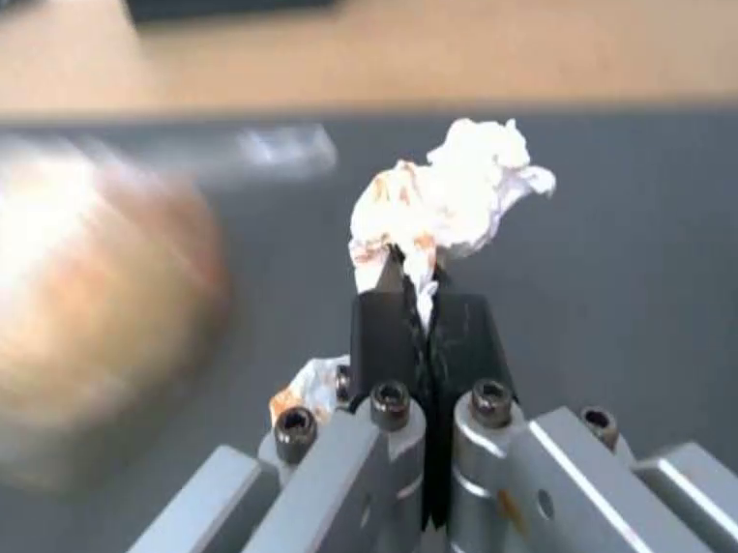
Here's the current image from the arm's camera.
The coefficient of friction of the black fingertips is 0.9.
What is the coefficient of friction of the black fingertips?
0.9
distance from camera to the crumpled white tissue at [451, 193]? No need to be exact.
14 centimeters
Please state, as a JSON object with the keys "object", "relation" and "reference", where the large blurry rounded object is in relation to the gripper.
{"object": "large blurry rounded object", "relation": "to the left of", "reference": "gripper"}
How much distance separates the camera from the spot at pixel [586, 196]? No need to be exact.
19 centimeters
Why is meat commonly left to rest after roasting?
Resting helps the meat retain its juices when it is carved.
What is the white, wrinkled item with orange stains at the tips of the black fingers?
A crumpled tissue
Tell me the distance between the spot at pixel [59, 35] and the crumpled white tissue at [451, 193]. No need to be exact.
42 centimeters
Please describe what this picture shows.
A metal gripper with black fingertips holds a crumpled, orange-stained white piece of material above a dark grey surface, with a blurry, rounded, yellowish and reddish object to the left.
